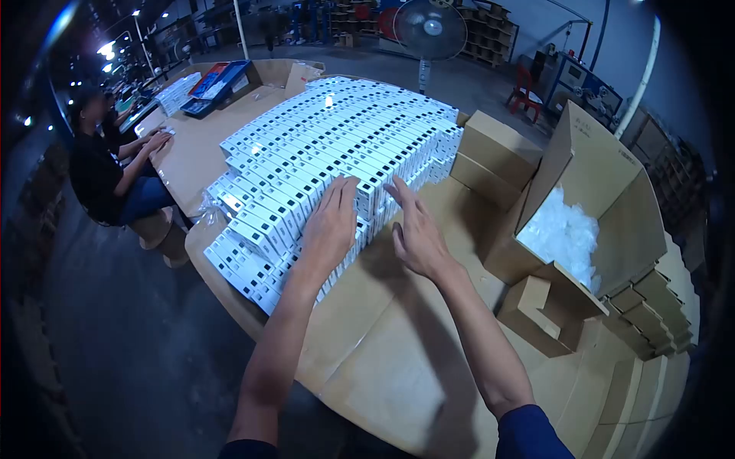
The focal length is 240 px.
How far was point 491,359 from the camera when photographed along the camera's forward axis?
269 mm

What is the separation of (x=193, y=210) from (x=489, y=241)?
90.1cm

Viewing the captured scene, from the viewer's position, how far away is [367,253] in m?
0.554

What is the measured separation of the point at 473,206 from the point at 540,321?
36.9 centimetres

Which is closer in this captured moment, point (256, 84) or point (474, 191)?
point (474, 191)

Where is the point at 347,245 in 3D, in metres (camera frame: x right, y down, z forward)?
(-0.022, 0.023, 0.363)

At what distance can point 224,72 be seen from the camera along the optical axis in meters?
1.080

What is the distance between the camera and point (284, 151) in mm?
486

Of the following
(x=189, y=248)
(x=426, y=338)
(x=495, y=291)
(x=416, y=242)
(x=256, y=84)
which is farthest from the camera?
(x=256, y=84)

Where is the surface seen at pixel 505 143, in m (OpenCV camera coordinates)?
(0.357, -0.215, 0.480)

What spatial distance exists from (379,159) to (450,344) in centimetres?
41.6

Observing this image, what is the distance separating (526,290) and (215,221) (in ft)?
2.654

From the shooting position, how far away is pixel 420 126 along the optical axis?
53.3 centimetres

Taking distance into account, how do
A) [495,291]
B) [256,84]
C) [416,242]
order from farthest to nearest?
[256,84], [495,291], [416,242]

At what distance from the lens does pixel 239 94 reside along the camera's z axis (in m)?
1.102

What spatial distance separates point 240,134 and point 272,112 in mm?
121

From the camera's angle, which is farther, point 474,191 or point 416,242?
point 474,191

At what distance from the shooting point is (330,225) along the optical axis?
345mm

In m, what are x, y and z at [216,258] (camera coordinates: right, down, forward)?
(-0.315, 0.063, 0.441)

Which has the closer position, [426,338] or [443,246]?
[443,246]

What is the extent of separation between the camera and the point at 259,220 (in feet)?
1.278

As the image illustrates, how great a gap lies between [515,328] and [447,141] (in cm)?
48.2

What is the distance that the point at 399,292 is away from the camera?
1.633 feet
